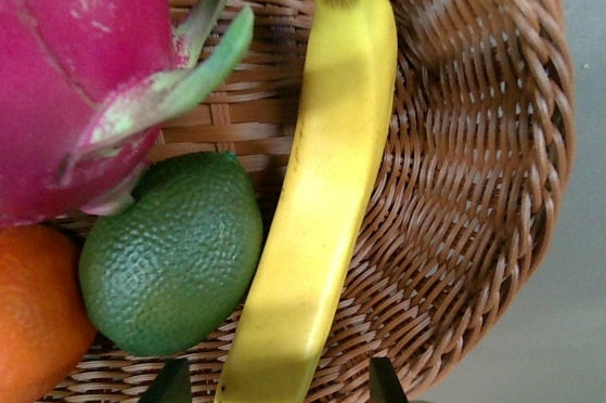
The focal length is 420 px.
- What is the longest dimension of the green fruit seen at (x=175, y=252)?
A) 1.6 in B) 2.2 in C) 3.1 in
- C
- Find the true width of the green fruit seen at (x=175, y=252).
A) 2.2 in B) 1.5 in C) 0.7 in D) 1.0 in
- A
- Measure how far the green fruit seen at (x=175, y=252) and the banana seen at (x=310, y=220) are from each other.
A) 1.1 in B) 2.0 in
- B
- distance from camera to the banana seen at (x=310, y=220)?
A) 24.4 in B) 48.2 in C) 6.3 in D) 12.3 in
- C
